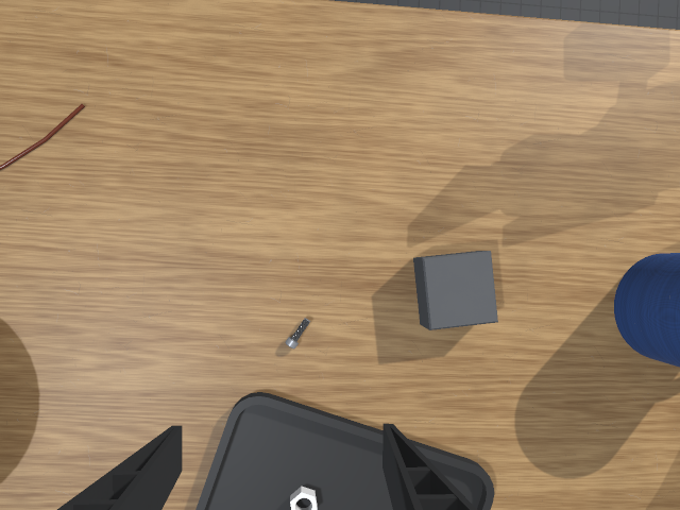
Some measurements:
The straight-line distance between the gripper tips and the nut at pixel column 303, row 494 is 25.7 cm.
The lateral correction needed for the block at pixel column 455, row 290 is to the right.
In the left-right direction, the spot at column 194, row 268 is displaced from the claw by 8.5 cm to the left.
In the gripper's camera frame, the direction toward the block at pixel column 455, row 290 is up.
